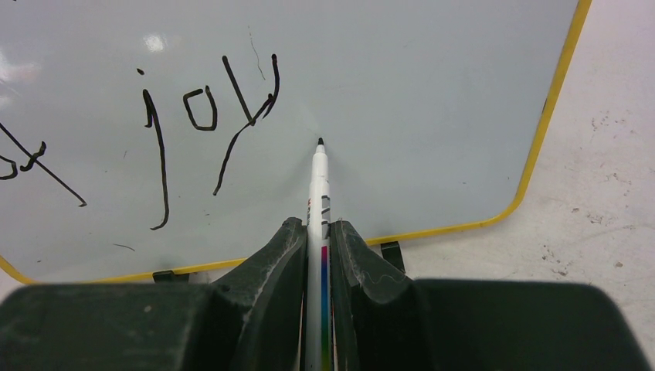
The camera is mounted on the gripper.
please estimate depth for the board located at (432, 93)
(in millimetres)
The camera is 166 millimetres from the board located at (432, 93).
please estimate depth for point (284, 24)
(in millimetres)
The camera is 141 millimetres from point (284, 24).
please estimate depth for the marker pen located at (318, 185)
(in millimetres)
The camera is 153 millimetres from the marker pen located at (318, 185).
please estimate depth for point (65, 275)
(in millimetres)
The camera is 229 millimetres from point (65, 275).
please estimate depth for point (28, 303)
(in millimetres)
The camera is 30 millimetres from point (28, 303).
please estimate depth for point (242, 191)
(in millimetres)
The camera is 196 millimetres from point (242, 191).
